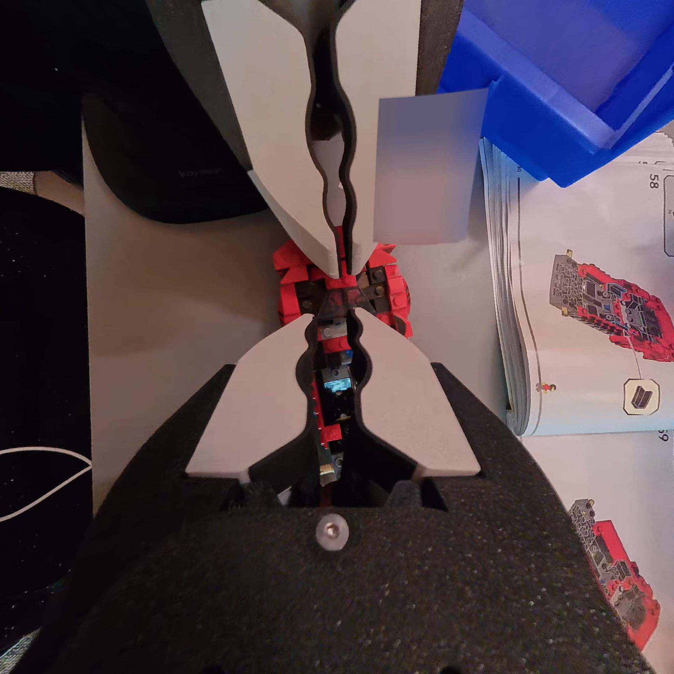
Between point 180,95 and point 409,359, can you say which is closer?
point 409,359

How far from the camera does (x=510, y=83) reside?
133 mm

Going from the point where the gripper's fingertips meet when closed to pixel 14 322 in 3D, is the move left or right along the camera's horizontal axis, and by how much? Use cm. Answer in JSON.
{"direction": "left", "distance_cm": 20.1}

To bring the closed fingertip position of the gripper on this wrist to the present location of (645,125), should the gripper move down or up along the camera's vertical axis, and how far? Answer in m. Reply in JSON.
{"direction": "up", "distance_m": 0.079}

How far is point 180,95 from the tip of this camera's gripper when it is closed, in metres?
0.15

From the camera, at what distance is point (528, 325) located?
16.9cm

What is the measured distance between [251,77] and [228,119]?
14mm

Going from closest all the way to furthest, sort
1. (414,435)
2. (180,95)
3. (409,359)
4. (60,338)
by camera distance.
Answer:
(414,435)
(409,359)
(180,95)
(60,338)

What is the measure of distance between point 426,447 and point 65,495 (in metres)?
0.24

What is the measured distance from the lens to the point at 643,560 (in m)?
0.18

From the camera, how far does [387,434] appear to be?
0.234 feet

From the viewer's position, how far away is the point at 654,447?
18.0 centimetres

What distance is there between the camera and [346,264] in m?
0.13

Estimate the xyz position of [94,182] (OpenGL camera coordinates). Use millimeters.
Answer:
(-149, 95, -174)

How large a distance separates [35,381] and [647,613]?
1.328 ft

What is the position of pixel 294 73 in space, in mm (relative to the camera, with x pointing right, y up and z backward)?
(-13, 82, -88)

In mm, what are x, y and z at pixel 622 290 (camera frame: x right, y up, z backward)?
(182, 30, -180)

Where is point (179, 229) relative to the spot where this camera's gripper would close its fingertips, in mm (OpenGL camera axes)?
(-96, 57, -31)

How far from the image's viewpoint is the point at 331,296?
0.15m

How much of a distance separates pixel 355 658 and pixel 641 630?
0.27m

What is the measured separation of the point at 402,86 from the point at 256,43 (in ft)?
0.15

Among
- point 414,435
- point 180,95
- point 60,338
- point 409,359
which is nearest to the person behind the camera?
point 414,435

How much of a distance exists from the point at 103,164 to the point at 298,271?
12.7 cm

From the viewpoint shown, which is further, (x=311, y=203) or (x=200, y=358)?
(x=200, y=358)

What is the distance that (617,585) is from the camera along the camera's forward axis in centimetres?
17.5

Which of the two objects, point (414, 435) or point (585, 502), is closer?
point (414, 435)

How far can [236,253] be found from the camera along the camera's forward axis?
0.18 meters
